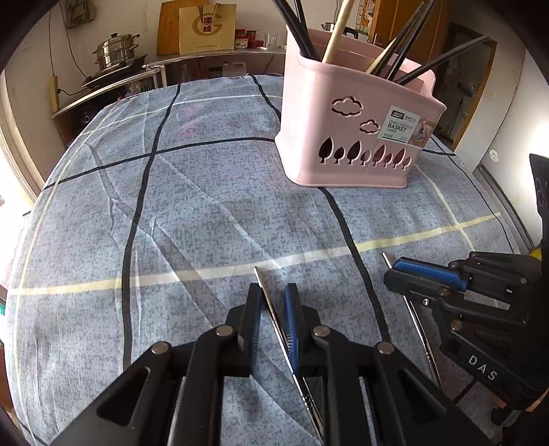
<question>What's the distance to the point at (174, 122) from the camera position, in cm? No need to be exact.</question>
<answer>about 24 centimeters</answer>
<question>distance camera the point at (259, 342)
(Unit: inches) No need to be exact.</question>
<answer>about 4 inches</answer>
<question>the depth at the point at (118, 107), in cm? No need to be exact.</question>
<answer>about 30 centimeters</answer>
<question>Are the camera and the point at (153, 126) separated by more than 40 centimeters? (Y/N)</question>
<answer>N</answer>
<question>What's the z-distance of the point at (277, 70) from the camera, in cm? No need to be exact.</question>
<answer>about 115 centimeters</answer>
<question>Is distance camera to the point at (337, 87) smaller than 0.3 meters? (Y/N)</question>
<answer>Y</answer>
